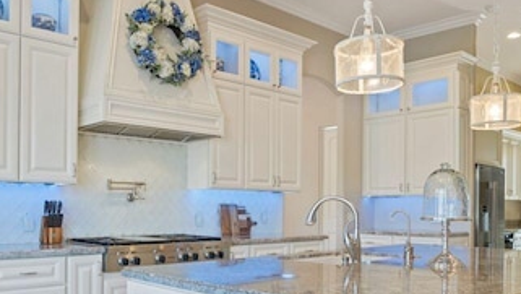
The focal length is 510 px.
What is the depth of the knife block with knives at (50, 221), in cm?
382.2
